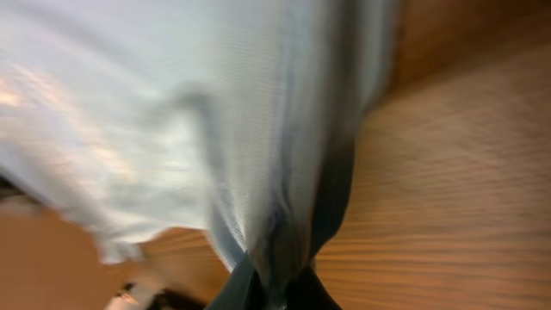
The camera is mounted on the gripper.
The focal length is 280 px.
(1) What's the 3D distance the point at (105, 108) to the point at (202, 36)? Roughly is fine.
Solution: My estimate is 11 cm.
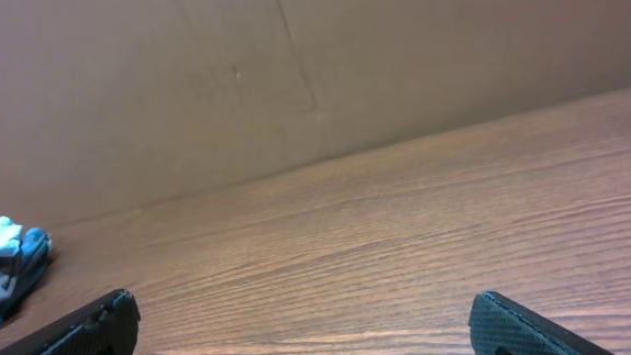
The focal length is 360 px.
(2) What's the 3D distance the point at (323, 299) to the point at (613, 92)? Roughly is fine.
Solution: My estimate is 52 cm.
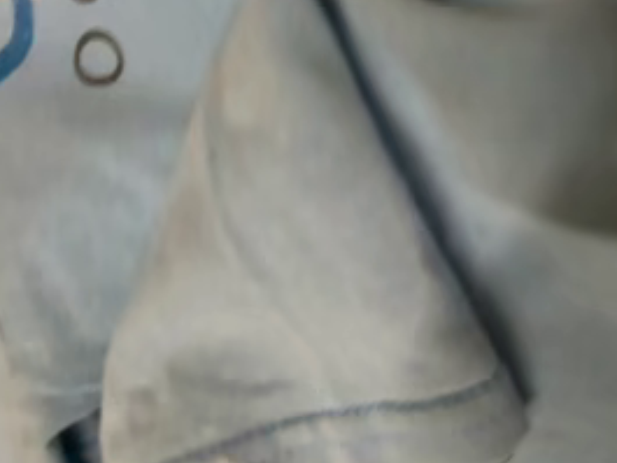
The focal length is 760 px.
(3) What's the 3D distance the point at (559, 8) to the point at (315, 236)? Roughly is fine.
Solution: My estimate is 6 cm.
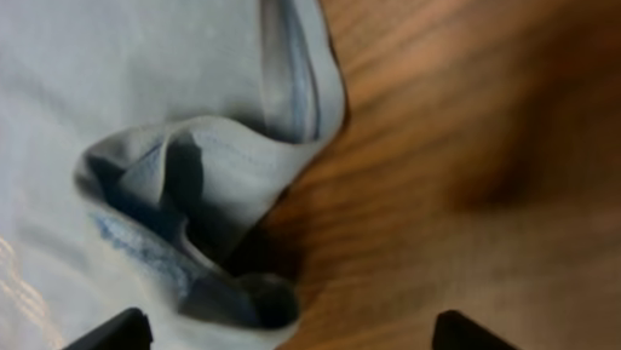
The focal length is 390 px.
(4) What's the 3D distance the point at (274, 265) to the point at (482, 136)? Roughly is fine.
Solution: My estimate is 9 cm.
